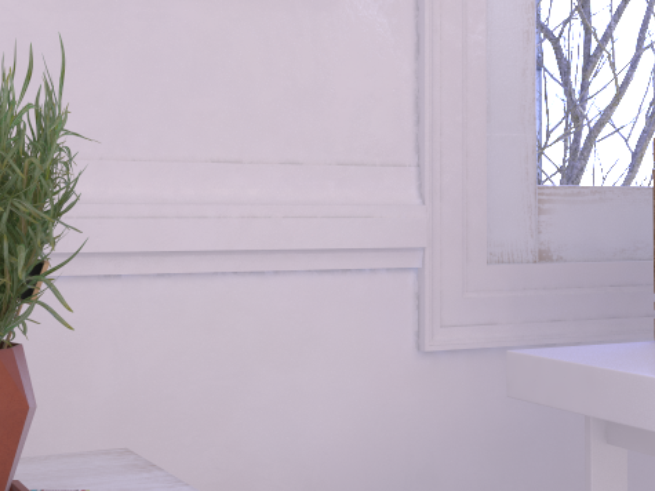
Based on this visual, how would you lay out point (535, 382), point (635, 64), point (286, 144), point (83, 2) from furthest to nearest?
1. point (635, 64)
2. point (286, 144)
3. point (83, 2)
4. point (535, 382)

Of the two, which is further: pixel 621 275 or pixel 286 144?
pixel 621 275

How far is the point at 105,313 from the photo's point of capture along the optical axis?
1419mm

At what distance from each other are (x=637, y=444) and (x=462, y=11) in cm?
63

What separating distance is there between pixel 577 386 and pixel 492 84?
0.59 m

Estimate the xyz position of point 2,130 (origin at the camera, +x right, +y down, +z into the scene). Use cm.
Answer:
(-22, -8, 84)

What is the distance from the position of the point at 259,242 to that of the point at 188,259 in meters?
0.09

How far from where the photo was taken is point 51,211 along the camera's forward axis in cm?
86

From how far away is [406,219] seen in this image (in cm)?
156

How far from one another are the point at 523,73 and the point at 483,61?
0.10 meters

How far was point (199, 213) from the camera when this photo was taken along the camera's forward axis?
4.73 feet

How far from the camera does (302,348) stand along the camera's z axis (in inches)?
60.2

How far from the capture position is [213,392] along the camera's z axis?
58.2 inches

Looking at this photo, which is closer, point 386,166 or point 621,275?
point 386,166

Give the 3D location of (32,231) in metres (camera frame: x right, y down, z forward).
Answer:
(-0.20, -0.01, 0.85)

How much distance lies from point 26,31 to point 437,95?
1.75ft

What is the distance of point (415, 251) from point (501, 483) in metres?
0.34

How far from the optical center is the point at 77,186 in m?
1.39

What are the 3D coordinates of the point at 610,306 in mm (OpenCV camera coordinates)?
(400, 86, 1728)

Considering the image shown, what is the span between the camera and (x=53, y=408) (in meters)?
1.40

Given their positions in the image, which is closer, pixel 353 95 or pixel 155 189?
pixel 155 189

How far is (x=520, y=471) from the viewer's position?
1676mm

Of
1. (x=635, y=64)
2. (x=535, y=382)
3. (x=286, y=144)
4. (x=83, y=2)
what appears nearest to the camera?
(x=535, y=382)
